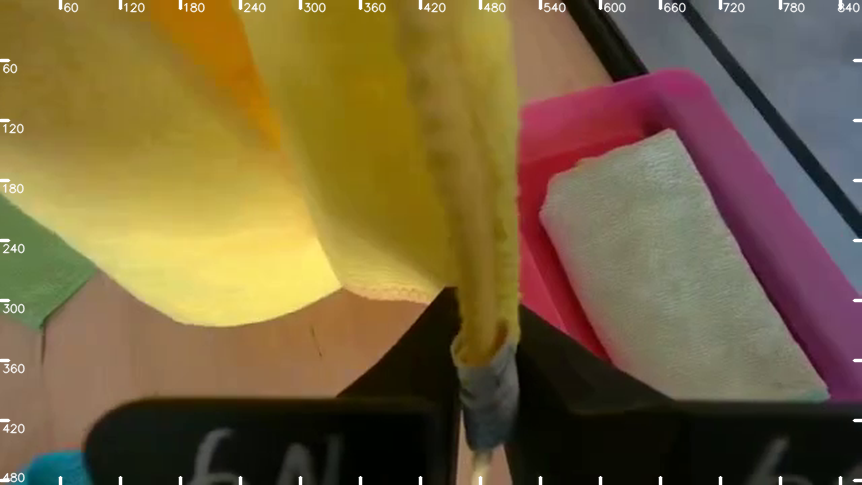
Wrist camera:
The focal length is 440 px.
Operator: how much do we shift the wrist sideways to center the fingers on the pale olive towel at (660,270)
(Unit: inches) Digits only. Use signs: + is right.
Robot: 5.8
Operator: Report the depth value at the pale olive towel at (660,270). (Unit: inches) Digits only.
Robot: 11.8
